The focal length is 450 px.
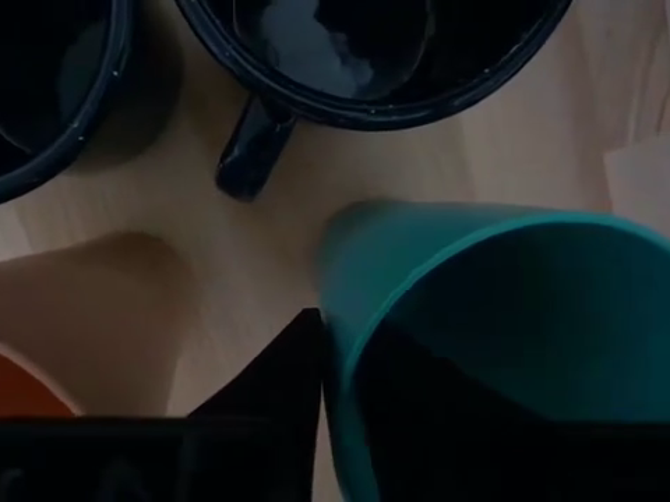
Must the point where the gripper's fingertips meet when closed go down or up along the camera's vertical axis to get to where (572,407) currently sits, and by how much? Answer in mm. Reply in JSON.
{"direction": "down", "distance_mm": 22}

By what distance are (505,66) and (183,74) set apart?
130 millimetres

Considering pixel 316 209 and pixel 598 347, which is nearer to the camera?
pixel 598 347

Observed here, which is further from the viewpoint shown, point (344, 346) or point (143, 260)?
point (143, 260)

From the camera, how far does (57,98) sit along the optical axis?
7.06 inches

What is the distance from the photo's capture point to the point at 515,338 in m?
0.147

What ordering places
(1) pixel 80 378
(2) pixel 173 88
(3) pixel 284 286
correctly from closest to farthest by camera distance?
(1) pixel 80 378 → (2) pixel 173 88 → (3) pixel 284 286

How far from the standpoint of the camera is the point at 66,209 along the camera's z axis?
18.8 cm

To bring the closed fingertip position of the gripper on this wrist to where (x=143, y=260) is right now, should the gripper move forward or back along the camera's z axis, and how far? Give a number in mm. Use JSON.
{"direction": "forward", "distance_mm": 51}

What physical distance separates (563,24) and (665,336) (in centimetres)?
20.4

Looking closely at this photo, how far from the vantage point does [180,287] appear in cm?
18.4

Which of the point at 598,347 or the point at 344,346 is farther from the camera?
the point at 598,347

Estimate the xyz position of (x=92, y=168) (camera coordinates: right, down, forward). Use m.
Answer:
(-0.104, -0.036, 0.186)

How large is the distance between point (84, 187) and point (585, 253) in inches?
7.33

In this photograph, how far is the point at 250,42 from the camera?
19.0cm

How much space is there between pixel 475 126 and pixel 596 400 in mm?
168

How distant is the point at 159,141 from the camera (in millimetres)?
188

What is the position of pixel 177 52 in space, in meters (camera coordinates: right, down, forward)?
(-0.065, -0.082, 0.183)

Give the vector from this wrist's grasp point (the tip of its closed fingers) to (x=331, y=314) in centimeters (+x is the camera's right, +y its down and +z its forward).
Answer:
(-0.3, -0.5, -0.3)

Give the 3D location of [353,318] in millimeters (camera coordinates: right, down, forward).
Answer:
(4, 13, 89)

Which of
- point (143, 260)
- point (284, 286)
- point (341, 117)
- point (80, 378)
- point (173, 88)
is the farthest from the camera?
point (284, 286)

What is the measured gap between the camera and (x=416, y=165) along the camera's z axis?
0.206m

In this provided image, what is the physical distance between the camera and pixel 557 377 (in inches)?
5.14

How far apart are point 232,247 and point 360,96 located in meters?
0.089

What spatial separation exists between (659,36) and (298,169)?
0.213 m

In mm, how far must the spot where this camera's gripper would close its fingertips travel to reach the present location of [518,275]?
64

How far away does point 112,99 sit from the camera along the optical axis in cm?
10.1
